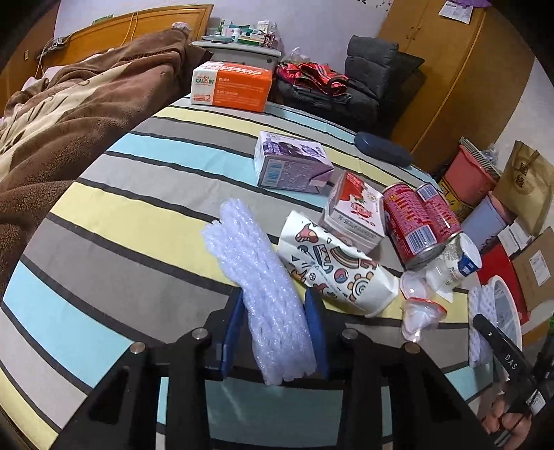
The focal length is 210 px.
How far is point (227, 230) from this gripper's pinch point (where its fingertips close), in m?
0.050

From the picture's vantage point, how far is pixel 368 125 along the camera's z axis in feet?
2.491

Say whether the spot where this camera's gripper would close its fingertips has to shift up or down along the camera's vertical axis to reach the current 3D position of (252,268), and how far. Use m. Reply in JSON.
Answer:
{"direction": "up", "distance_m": 0.019}

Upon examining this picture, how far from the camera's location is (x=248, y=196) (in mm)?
187

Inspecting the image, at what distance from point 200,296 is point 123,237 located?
7.6cm

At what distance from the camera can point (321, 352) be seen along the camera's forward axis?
7.4 cm

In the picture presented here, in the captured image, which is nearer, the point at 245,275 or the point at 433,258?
the point at 245,275

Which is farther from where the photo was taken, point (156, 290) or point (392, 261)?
point (392, 261)

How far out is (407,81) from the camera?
0.611 meters

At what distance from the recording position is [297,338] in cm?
9.6

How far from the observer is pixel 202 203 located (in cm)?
16.9

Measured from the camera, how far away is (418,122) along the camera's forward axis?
0.650 m

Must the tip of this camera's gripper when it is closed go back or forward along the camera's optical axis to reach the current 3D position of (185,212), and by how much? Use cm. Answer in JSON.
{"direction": "forward", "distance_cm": 2.9}

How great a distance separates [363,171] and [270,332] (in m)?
0.270

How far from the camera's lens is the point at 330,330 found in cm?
8.0

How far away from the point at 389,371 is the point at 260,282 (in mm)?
78

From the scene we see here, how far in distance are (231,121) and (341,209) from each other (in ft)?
0.710

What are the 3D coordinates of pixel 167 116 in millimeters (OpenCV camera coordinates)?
(-155, -179, 244)

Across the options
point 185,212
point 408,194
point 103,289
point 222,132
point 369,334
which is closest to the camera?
point 103,289

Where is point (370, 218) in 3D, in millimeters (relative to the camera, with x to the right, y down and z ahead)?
(80, -17, 162)

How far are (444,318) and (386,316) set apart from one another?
0.097 m

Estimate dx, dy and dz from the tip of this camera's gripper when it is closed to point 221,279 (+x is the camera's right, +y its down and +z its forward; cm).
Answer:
(-3.4, -0.8, 0.6)

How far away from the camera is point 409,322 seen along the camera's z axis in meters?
0.136

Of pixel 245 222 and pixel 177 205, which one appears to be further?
pixel 177 205

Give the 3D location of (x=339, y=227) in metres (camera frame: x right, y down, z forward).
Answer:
(0.051, -0.009, 0.162)

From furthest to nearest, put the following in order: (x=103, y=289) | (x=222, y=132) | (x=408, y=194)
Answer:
1. (x=222, y=132)
2. (x=408, y=194)
3. (x=103, y=289)

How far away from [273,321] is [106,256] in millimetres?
124
